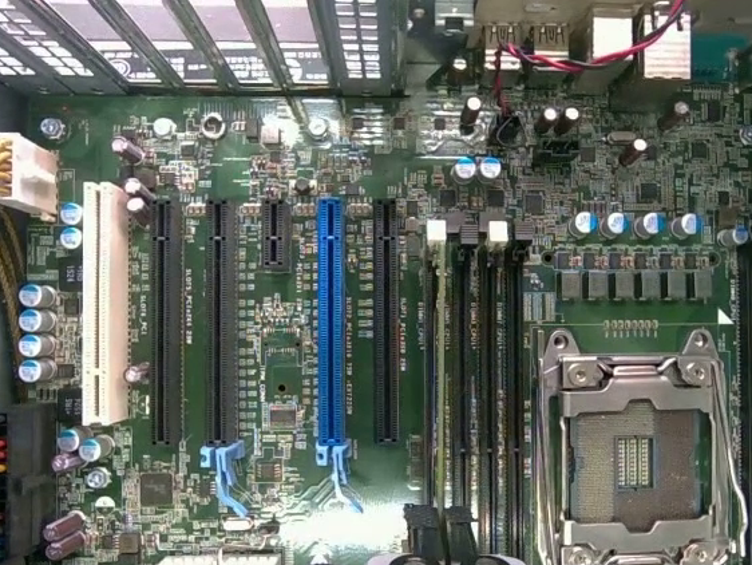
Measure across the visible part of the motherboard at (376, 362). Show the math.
Actual span ≈ 27.1 cm
Edges: (28, 367), (739, 357)
Apparent span = √((739 − 28)² + (367 − 357)²) = 711 px
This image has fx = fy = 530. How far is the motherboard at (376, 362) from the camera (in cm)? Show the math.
Depth = focal length × actual span / apparent span = 530 × 27.1 / 711 = 20.2 cm
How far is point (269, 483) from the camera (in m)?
0.200
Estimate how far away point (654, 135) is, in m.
0.209
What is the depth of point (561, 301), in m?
0.206
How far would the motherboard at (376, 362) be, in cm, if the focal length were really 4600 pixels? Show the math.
Depth = focal length × actual span / apparent span = 4600 × 27.1 / 711 = 175.3 cm
